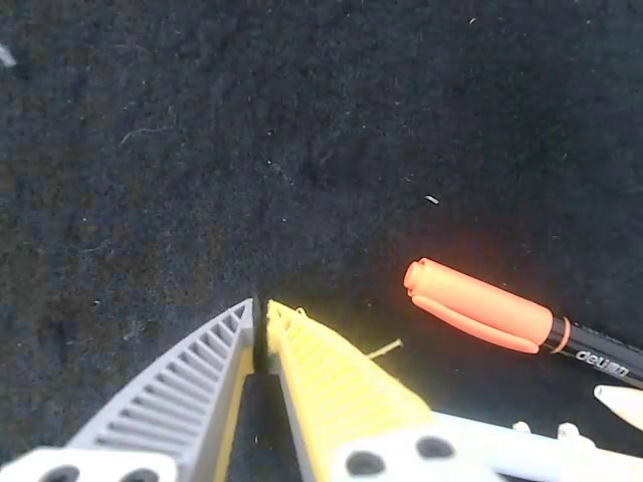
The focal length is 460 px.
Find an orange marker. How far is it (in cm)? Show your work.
Pixel: (494, 315)
Edge pixels: (516, 350), (535, 303)
Size in the image = √((535 - 516)² + (350 - 303)²) = 51 px
Actual size ≈ 1.4 cm
Distance = focal length · actual size / size in the image = 460 · 1.4 / 51 = 12.6 cm
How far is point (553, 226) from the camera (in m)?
0.138
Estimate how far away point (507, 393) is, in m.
0.135
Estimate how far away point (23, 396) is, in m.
0.134
